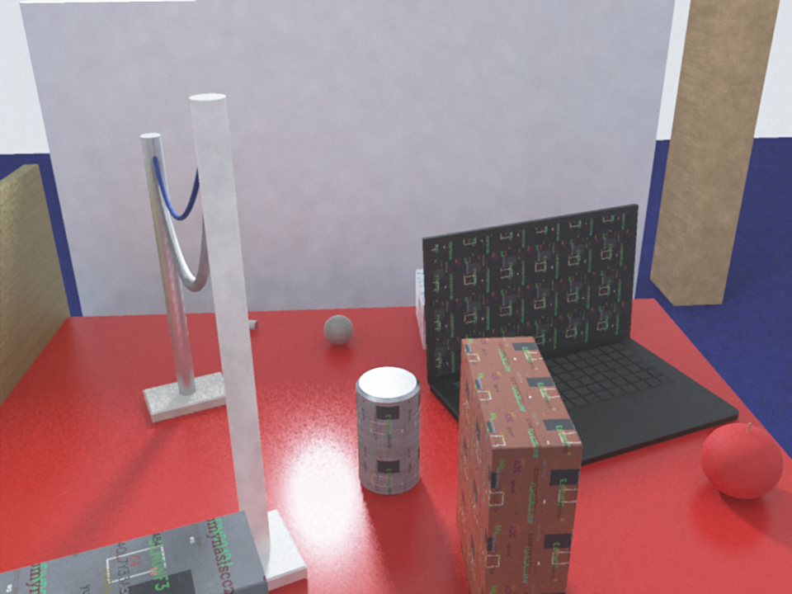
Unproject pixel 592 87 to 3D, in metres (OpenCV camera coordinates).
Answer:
(0.309, -0.330, 1.193)

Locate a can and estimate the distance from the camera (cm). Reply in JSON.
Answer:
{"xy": [388, 431], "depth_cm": 76.0}

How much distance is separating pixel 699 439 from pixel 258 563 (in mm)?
633

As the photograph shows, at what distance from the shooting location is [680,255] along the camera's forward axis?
9.297 feet

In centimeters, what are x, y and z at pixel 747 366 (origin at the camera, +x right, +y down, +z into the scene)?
(115.3, 22.9, 249.3)

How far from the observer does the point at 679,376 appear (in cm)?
98.9

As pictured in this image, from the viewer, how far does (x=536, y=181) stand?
4.114 feet

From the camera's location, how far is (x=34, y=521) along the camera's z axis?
768mm

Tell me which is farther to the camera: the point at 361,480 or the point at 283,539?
the point at 361,480

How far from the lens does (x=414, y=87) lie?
117.8 centimetres

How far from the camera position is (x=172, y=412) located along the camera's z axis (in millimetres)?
928

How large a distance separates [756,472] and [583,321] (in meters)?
0.342

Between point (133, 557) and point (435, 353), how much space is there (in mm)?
581

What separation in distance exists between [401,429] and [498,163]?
24.09 inches

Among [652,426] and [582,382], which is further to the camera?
[582,382]

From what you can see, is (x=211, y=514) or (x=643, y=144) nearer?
(x=211, y=514)

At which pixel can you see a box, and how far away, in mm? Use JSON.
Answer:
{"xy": [514, 470], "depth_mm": 536}

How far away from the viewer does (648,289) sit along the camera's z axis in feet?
9.995

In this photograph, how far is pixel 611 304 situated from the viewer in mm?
1058
